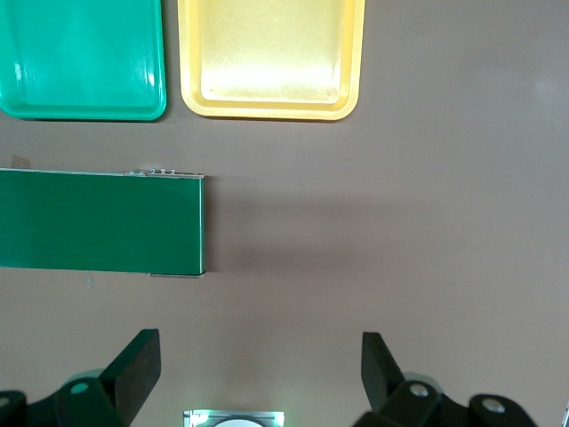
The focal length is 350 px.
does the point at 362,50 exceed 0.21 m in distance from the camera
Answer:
Yes.
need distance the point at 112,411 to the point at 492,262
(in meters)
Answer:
Just about 0.658 m.
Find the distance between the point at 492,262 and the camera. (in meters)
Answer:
I'd say 0.604 m.
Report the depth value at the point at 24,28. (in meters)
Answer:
0.509 m from the camera.
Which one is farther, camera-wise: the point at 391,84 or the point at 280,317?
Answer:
It's the point at 280,317.
